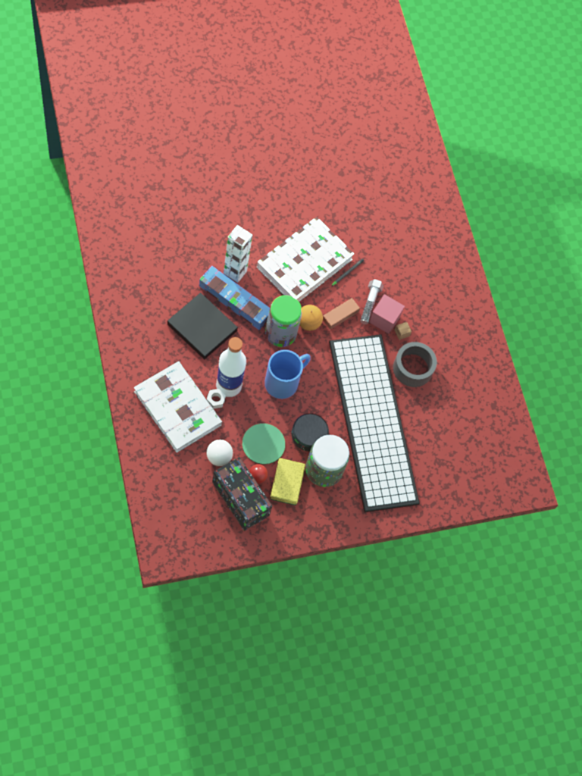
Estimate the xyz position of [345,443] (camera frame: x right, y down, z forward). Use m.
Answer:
(0.123, 0.125, 2.845)

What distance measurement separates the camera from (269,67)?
3374 mm

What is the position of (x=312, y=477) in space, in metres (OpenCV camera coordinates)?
(0.049, 0.205, 2.898)

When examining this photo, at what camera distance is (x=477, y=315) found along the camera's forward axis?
3.14 meters

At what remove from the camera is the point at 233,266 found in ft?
10.01

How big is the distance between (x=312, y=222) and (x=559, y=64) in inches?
69.70

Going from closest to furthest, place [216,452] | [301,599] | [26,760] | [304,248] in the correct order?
[216,452]
[304,248]
[26,760]
[301,599]

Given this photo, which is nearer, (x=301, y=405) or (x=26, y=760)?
(x=301, y=405)

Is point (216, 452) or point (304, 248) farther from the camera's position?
point (304, 248)

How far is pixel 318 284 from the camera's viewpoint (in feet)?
10.25

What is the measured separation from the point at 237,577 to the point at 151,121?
1.30 meters

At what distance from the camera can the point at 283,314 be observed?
2.94 m

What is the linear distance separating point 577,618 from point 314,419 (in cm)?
124.0

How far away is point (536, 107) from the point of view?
4419 millimetres

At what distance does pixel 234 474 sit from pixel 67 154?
3.170 feet

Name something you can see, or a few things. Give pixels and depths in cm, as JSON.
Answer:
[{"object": "jar", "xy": [283, 321], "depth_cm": 293.2}]

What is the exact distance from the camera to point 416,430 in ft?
9.86

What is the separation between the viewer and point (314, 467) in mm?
2841
